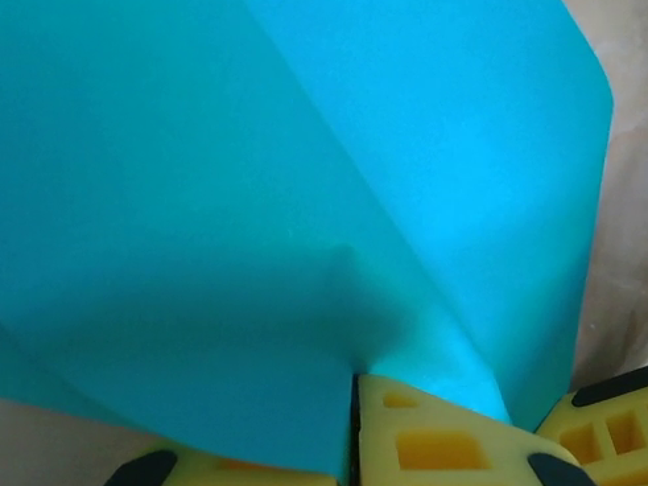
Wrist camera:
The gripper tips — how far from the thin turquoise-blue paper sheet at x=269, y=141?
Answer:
About 50 mm.
